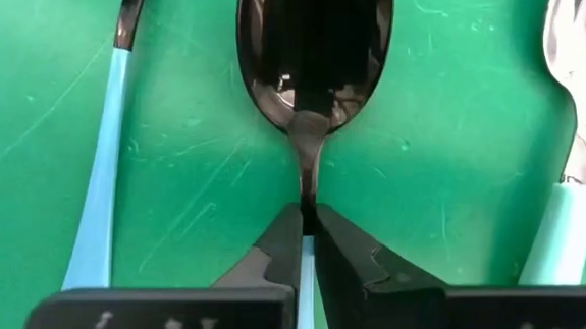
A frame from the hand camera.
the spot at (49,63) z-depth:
9.7 cm
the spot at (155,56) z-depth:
9.8 cm
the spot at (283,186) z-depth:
10.3 cm
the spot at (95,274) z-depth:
10.7 cm
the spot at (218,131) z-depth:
10.1 cm
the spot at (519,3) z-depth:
9.6 cm
